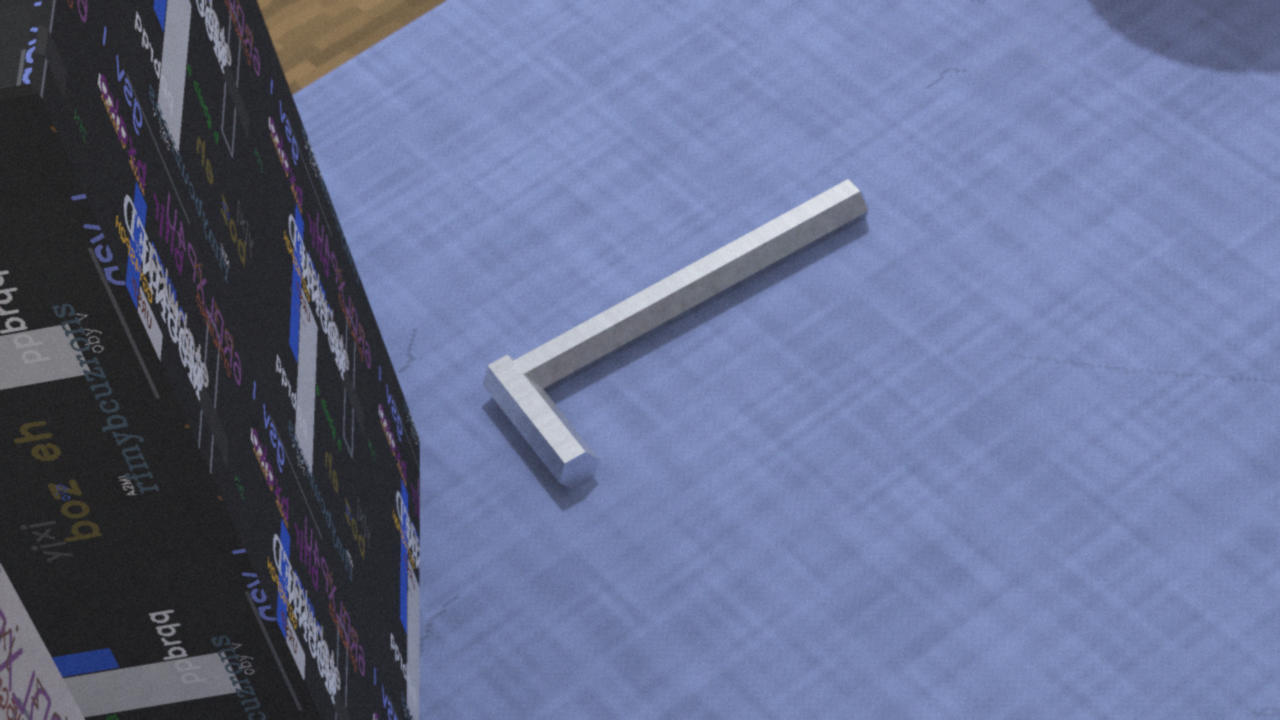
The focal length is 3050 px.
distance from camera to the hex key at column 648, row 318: 473 mm
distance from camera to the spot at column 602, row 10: 534 mm
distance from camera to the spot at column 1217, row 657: 413 mm
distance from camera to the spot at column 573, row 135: 513 mm
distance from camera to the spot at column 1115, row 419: 446 mm
